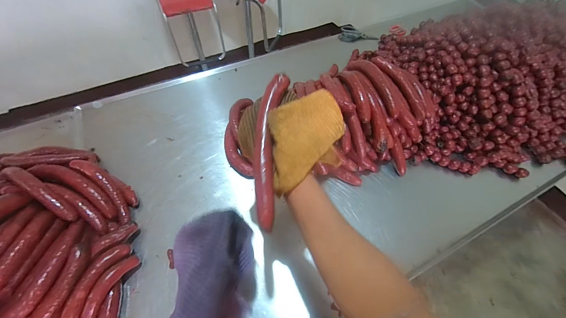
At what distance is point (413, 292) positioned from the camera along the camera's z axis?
34.1 centimetres

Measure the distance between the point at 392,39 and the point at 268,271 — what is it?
1211 millimetres

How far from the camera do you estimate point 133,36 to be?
1919mm

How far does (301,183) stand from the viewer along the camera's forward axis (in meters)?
0.414

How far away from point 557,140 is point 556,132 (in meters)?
0.031

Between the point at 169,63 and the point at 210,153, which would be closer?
the point at 210,153

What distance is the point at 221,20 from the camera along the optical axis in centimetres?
197.9

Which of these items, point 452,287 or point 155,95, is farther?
point 452,287

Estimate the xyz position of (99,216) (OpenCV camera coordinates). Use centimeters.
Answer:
(-51.2, 16.0, 66.1)

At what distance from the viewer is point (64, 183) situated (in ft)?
2.181

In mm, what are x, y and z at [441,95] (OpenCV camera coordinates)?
(555, -222, 830)

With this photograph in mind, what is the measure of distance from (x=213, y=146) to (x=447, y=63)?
87.9cm

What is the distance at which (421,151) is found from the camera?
834 millimetres

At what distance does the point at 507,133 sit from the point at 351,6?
73.37 inches

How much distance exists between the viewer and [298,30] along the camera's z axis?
2449mm

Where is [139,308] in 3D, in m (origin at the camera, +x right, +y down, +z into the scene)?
(-0.364, 0.381, 0.603)

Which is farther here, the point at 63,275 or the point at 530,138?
the point at 530,138

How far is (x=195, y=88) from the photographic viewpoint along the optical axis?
107.8 centimetres

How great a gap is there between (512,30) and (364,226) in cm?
89.1

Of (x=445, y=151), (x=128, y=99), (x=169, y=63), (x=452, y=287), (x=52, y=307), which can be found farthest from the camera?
(x=169, y=63)

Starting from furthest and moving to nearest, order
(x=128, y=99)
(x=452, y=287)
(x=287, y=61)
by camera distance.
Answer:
1. (x=452, y=287)
2. (x=287, y=61)
3. (x=128, y=99)

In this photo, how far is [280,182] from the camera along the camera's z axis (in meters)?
0.410

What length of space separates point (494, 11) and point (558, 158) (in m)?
0.586
